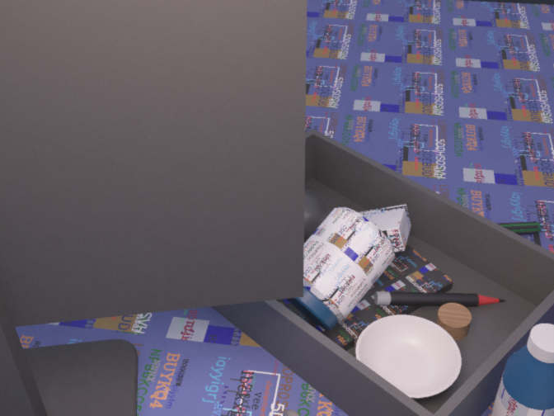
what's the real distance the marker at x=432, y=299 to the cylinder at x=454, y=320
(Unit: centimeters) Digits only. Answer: 4
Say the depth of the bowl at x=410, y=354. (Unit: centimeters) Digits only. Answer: 74
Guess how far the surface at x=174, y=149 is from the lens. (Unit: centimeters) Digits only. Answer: 51
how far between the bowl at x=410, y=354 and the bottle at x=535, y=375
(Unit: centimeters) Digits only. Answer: 18
